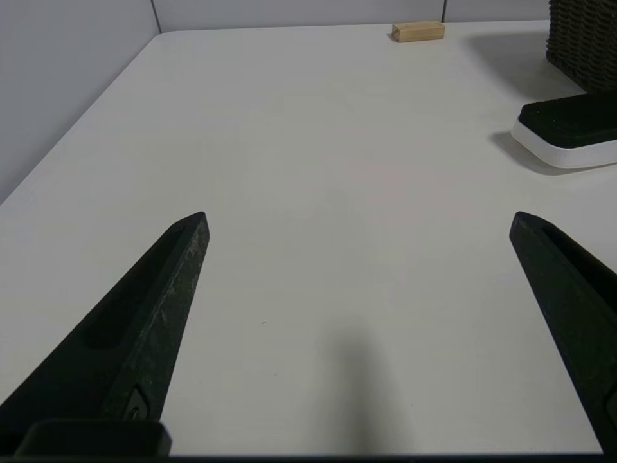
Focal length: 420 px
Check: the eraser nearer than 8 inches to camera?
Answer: no
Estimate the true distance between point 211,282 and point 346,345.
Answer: 3.7 inches
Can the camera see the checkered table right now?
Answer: no
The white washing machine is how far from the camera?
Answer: I can't see the white washing machine here.
